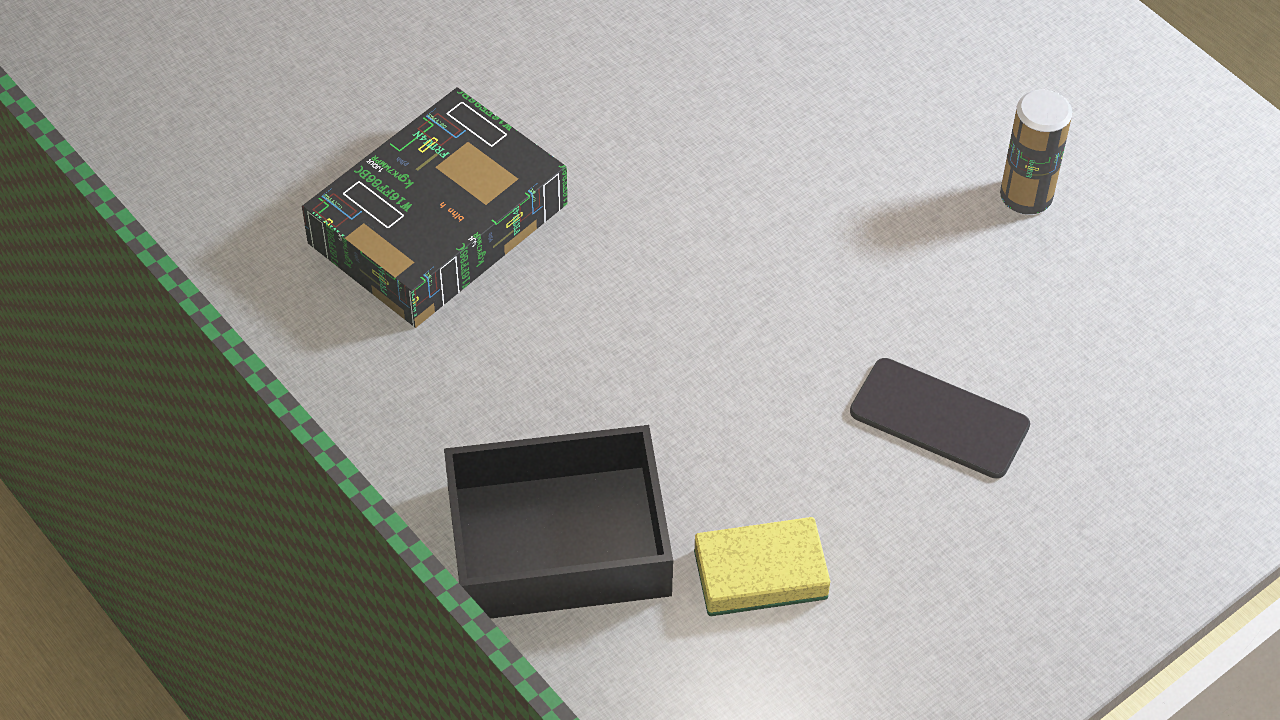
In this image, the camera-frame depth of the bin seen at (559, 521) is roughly 2.2 meters.
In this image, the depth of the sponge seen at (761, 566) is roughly 2.2 meters.
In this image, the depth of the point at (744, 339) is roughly 2.3 meters.
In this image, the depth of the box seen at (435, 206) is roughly 2.4 meters.
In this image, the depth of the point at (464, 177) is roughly 2.4 meters.
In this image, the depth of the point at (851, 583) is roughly 2.2 meters.
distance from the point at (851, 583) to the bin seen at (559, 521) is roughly 0.3 meters
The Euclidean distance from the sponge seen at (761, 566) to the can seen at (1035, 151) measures 0.5 meters.
